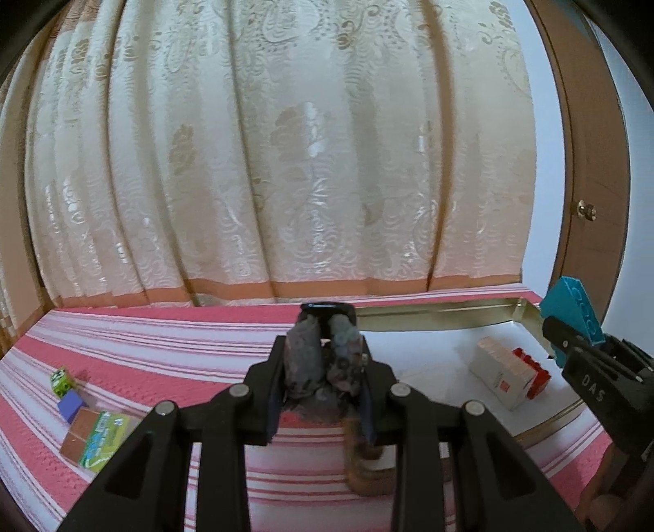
Question: Estimate the distance between the camera and the point at 375,321. [inches]
Answer: 12 inches

Question: Determine whether the point at 425,390 is located at a distance greater than 3 inches from the camera. True or false?
Answer: True

Question: Would the point at 472,312 be more than 6 inches from the camera in this shot? True or false?
Answer: True

Question: Please report the distance between the lens and the point at 310,175. [inches]
Answer: 13 inches

Question: How far is the point at 408,119 from where the picture was taken in inches?
Answer: 12 inches

Question: How far back from the lens is the point at 198,193 in inches?
Answer: 13 inches

Question: How far is the point at 497,188 from me, looking through this camera in inches?
Answer: 13 inches

